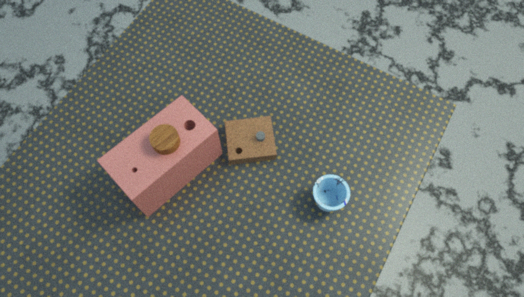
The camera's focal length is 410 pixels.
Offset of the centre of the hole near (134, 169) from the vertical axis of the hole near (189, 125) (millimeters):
86 millimetres
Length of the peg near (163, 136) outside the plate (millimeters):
15 millimetres
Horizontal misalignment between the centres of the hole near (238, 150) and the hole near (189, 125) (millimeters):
60 millimetres
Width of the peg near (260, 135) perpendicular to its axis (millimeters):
13 millimetres
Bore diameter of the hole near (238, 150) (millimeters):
10 millimetres
